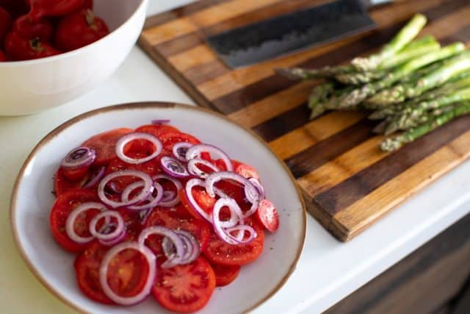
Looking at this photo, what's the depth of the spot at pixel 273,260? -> approx. 83.3 centimetres
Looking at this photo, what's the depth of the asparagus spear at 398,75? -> approx. 105.5 centimetres
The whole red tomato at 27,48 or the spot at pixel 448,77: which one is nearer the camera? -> the whole red tomato at 27,48
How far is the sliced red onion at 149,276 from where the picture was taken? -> approx. 77.7 centimetres
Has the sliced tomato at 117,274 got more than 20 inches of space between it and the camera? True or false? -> true
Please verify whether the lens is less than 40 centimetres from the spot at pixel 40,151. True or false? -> false
